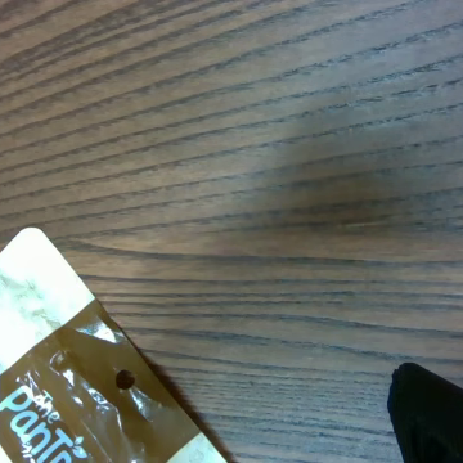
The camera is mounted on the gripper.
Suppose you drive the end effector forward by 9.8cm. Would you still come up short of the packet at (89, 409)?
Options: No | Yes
No
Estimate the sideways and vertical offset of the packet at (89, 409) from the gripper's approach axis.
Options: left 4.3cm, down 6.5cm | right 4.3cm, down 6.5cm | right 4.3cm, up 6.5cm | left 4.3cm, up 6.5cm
left 4.3cm, down 6.5cm
